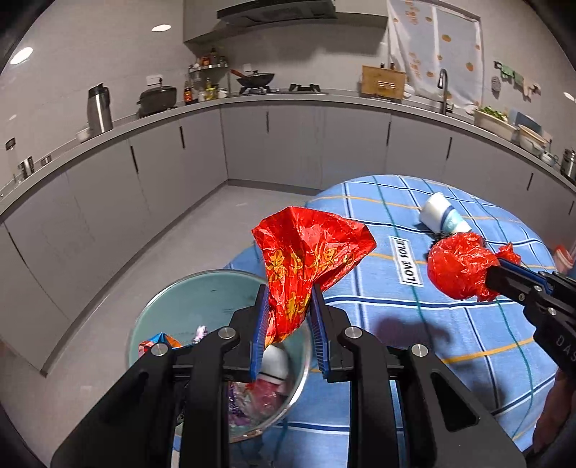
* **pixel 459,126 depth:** 37.7 inches.
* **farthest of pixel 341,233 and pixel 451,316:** Pixel 451,316.
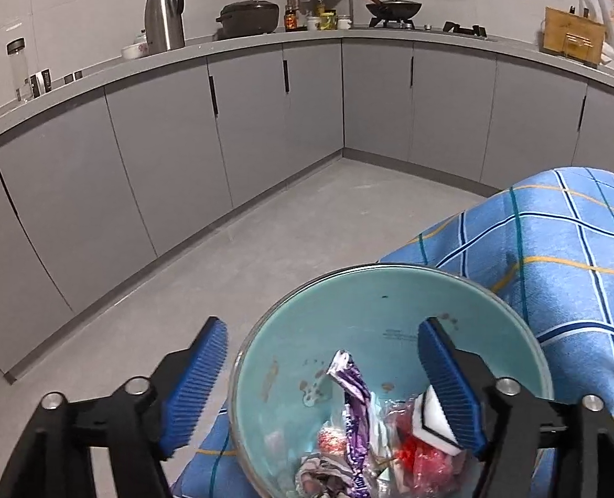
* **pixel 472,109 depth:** 49.1 inches.
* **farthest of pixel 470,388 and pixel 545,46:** Pixel 545,46.
